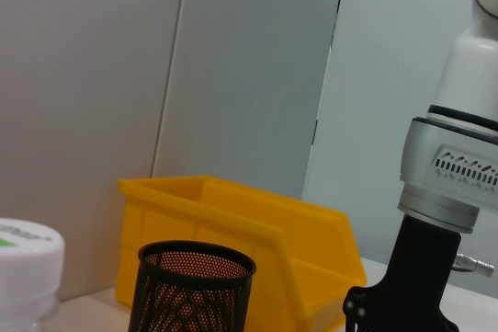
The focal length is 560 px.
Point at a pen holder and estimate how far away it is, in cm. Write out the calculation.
Pixel: (194, 296)
Edges: (134, 295), (246, 311)
Size in pixels = √((246 - 134)² + (311 - 295)²) = 113 px
True size ≈ 7.6 cm
Depth = focal length × true size / size in pixels = 560 × 7.6 / 113 = 37.7 cm
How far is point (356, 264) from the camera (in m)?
0.567
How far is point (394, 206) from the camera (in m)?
0.946
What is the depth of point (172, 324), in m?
0.362
